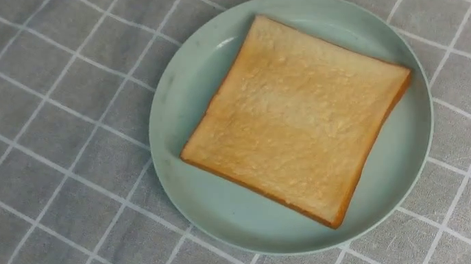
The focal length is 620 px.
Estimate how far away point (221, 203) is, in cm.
40.7
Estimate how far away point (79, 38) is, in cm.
46.4
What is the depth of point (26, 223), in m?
0.421
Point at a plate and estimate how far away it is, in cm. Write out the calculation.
Location: (246, 220)
Edges: (149, 123), (432, 123)
Span in pixels = 432 - 149 = 283 px
Actual span ≈ 18.8 cm
Distance from the camera = focal length × actual span / span in pixels = 620 × 18.8 / 283 = 41.2 cm
